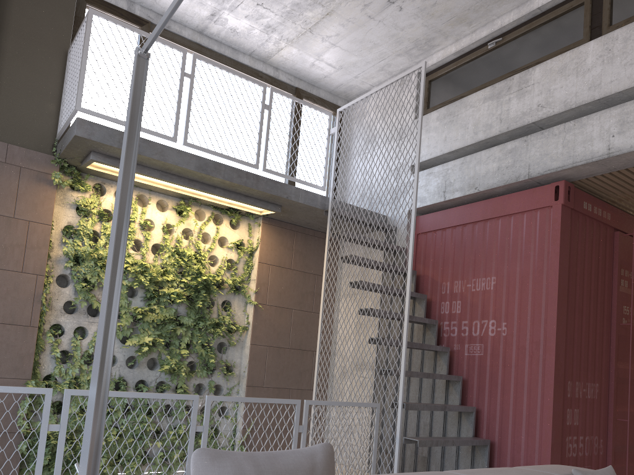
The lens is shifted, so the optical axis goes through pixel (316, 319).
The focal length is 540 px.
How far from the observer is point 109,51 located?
5848 millimetres

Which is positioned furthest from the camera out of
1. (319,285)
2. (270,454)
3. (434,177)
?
(319,285)

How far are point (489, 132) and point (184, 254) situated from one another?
3.57 metres

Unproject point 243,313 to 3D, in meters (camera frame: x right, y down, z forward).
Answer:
(-0.91, -0.07, 6.68)

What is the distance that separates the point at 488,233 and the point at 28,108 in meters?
4.73

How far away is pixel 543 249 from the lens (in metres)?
5.11

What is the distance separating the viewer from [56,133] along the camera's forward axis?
212 inches

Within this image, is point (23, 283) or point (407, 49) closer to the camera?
point (23, 283)

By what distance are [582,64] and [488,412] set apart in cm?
333

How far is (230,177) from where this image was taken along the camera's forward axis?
552 centimetres

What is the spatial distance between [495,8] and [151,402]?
18.2 feet

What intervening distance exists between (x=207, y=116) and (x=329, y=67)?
1730 millimetres

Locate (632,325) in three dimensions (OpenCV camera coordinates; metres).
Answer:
(3.31, 0.07, 5.70)

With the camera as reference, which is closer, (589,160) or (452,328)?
(589,160)

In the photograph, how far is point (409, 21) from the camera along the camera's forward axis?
233 inches

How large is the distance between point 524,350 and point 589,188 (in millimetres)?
1741

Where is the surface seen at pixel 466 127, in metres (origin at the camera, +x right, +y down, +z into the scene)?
(1.63, -2.09, 5.91)

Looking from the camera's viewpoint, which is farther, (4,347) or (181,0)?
(4,347)

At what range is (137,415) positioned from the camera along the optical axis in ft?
19.3

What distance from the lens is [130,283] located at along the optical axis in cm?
583

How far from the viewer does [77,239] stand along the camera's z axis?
557 centimetres

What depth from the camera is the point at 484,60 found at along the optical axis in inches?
234

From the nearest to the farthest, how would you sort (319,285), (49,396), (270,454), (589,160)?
(270,454), (49,396), (589,160), (319,285)
